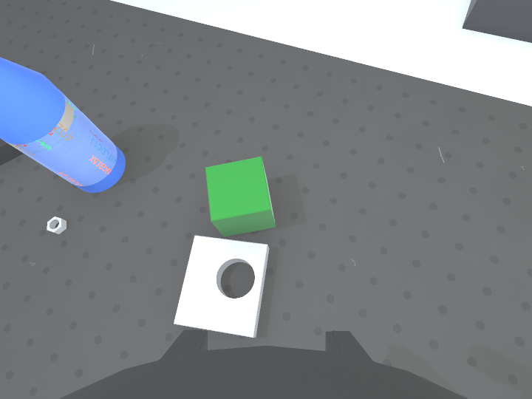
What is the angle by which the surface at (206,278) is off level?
0°

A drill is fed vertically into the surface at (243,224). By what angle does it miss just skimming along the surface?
0°

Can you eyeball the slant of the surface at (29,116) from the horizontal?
66°

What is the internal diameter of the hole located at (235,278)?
29 millimetres

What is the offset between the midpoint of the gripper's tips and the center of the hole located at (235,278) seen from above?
53 millimetres

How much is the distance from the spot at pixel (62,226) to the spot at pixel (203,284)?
141 millimetres

